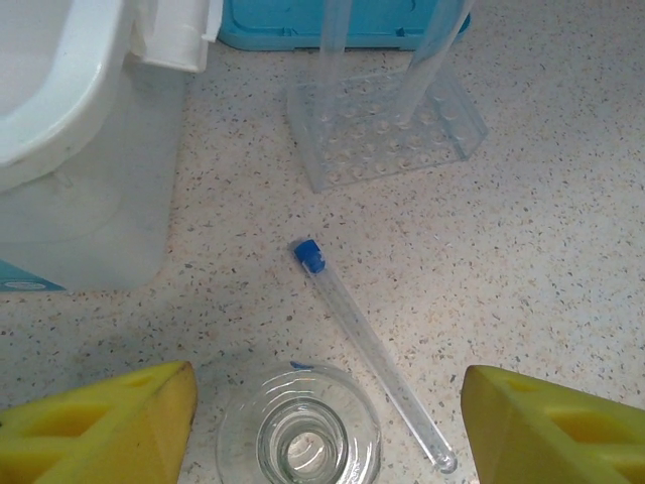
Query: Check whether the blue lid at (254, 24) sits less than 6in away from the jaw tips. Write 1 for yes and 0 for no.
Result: 0
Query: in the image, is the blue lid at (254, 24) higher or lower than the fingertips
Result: higher
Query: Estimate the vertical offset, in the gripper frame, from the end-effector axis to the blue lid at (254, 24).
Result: up by 3.4in
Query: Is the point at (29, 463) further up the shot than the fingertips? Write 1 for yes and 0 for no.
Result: 0
